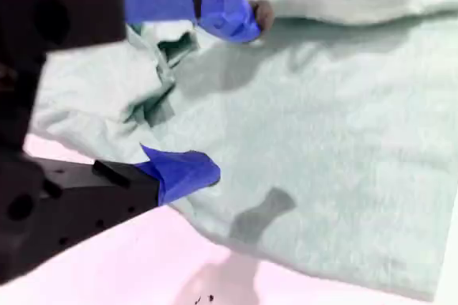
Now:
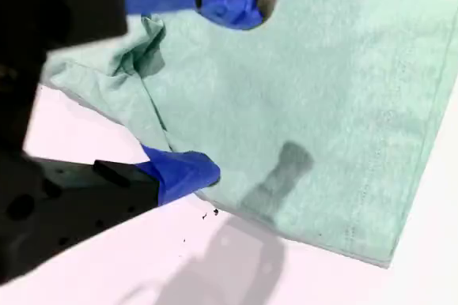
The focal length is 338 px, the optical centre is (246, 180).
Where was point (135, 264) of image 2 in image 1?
out of view
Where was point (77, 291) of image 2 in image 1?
out of view
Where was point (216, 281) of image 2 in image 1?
out of view
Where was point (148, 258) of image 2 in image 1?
out of view
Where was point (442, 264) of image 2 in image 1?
out of view
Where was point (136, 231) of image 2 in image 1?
out of view
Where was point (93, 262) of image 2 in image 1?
out of view
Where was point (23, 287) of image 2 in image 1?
out of view
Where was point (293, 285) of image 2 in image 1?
out of view
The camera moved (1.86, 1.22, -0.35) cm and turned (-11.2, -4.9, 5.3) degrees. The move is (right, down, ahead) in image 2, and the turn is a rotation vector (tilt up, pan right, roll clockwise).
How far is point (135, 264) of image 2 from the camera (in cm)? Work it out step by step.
Match in image 1: out of view, so can't triangulate
Depth ≈ 18.4 cm
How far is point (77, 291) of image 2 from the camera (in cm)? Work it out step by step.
Match in image 1: out of view, so can't triangulate
Depth ≈ 19.7 cm
